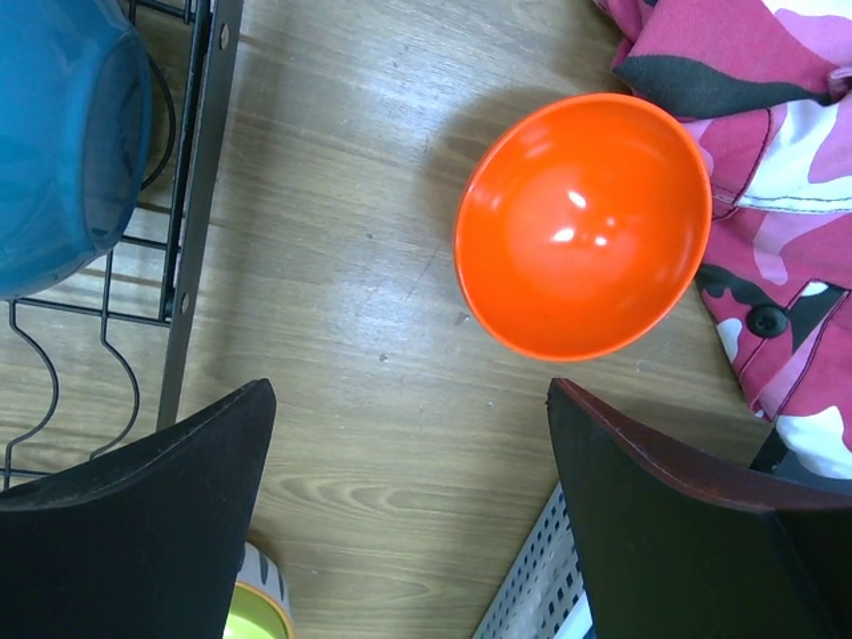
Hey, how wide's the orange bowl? 11.1cm
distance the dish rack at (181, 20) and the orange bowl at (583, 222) 19.0cm
